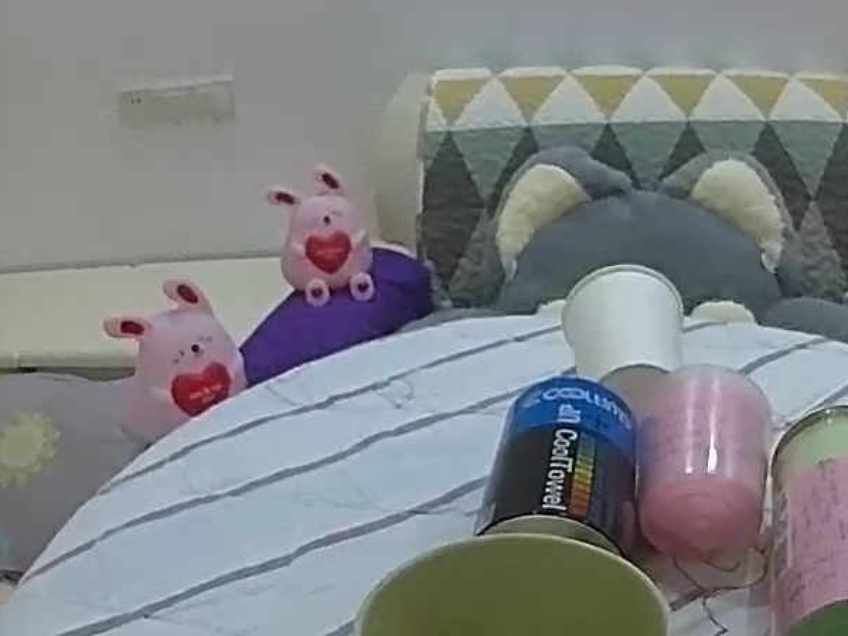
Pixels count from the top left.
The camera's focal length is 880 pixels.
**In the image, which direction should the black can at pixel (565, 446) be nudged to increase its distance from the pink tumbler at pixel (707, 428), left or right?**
Left

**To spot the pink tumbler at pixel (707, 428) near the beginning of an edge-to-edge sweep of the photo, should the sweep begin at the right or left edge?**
Right

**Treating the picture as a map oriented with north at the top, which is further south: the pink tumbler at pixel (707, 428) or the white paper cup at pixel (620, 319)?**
The pink tumbler

